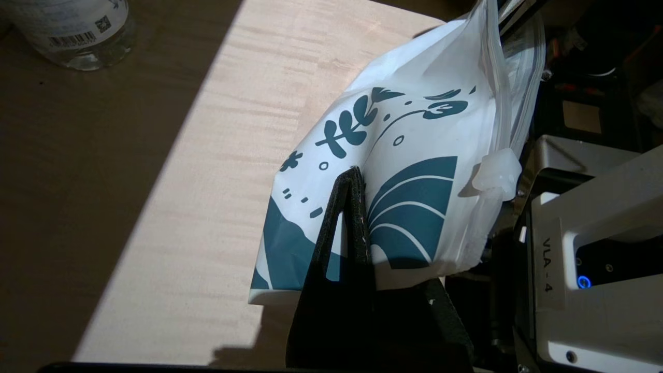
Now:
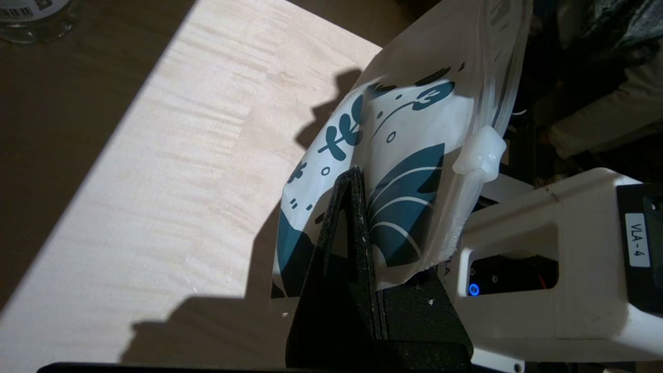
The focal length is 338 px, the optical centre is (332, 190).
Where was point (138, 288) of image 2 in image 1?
[212, 295]
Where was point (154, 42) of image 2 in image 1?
[205, 50]
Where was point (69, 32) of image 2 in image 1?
[129, 54]
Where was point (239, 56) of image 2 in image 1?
[287, 50]
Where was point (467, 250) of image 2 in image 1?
[570, 235]
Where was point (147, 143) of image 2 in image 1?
[207, 147]
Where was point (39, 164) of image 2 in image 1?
[111, 179]
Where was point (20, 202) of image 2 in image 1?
[97, 217]
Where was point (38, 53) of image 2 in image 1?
[104, 77]
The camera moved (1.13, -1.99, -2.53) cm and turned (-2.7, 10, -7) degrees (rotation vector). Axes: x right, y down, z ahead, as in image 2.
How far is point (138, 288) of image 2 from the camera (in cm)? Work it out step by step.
Same point in image 1: (212, 295)
Lens distortion: small
With the camera's turn undone = (212, 295) rotated by (2.7, -10, 7) degrees = (130, 266)
Shift in y = 266 - 288 = -22 px
Pixels from centre = 266 - 190 = 76 px
Depth = (focal length · move down - pixels from centre · move ahead) / shift = (338 · (-1.99) - 76 · (-2.53)) / (-22) = (-672.62 - (-192.28)) / (-22) = -480.34 / (-22) = 21.8 cm
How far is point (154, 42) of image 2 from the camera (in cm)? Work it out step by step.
Same point in image 1: (205, 50)
Lens distortion: small
With the camera's turn undone = (205, 50) rotated by (2.7, -10, 7) degrees = (150, -2)
Shift in y = -2 - 42 = -44 px
Pixels from centre = -2 - 190 = -192 px
Depth = (focal length · move down - pixels from centre · move ahead) / shift = (338 · (-1.99) - (-192) · (-2.53)) / (-44) = (-672.62 - 485.76) / (-44) = -1158.38 / (-44) = 26.3 cm
